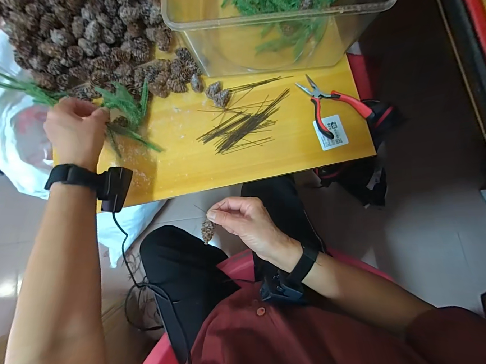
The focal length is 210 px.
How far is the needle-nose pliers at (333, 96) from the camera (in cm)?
38.2
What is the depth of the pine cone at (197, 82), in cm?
40.1
